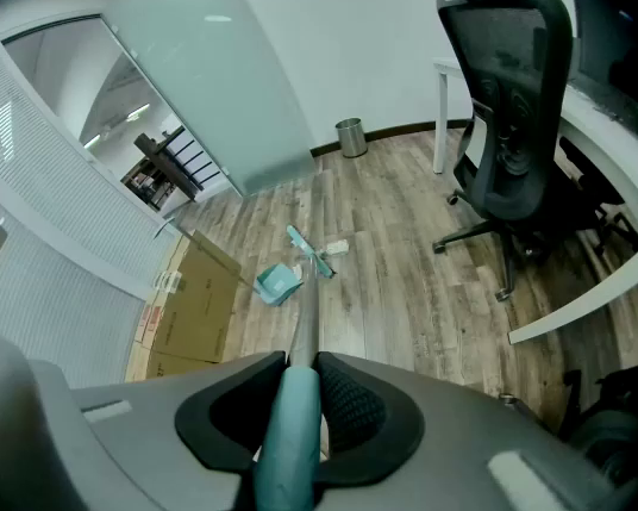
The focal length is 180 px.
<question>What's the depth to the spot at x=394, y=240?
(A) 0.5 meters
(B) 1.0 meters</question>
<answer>B</answer>
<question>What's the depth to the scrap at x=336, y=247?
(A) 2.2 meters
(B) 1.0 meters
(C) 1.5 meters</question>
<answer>B</answer>
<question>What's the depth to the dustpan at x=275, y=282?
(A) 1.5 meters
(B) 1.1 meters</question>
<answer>B</answer>
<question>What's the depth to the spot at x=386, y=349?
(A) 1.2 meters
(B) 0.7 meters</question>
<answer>B</answer>
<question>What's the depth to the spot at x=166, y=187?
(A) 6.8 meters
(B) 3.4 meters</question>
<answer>B</answer>
